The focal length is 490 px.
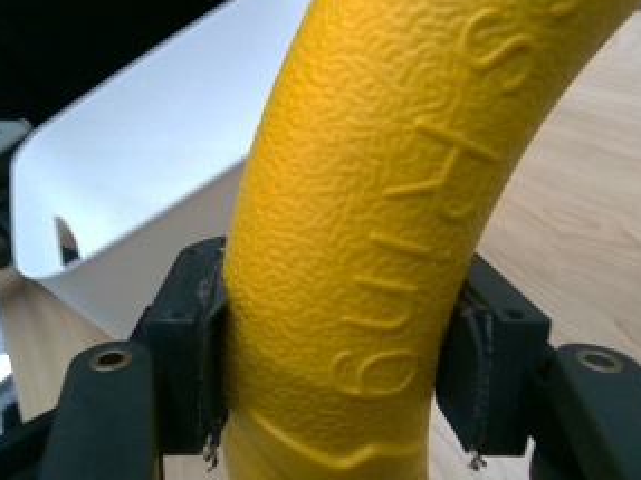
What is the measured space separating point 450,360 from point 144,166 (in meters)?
0.372

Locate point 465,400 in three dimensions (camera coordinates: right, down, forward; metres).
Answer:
(0.022, 0.025, 0.077)

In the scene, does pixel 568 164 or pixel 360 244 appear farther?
pixel 568 164

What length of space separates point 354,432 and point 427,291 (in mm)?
24

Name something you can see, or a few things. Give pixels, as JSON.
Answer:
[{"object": "textured yellow ring", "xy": [369, 204]}]

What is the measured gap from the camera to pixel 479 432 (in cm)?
7.5

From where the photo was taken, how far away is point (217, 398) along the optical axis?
77mm

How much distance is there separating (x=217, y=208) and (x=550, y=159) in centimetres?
24.9

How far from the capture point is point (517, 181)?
0.360m

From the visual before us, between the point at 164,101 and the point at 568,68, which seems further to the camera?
the point at 164,101

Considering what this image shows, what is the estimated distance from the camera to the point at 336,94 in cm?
6.4

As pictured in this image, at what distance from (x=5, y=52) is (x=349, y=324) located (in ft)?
4.502

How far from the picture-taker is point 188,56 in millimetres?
376

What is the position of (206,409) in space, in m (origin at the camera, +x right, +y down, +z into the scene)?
(-0.018, 0.026, 0.073)

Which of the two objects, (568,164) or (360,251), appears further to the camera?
(568,164)

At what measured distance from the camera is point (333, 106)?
64mm

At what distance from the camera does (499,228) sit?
1.110ft

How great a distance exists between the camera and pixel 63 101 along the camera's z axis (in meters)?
1.236
